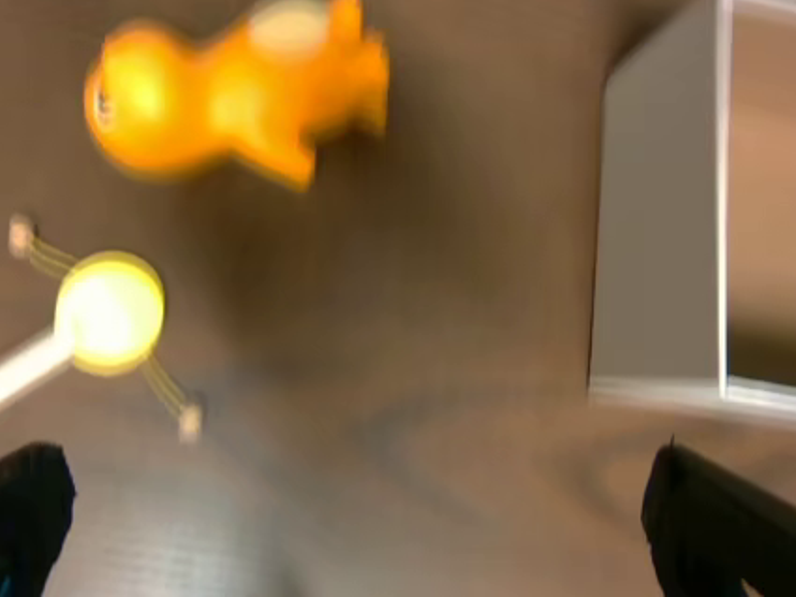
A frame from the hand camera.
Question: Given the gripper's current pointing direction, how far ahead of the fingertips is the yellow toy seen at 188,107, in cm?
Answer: 19.7cm

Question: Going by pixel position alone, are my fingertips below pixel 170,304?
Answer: yes

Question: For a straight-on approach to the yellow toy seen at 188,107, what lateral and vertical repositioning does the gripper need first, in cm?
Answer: left: 7.0cm; up: 1.6cm

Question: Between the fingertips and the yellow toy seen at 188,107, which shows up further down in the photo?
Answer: the fingertips

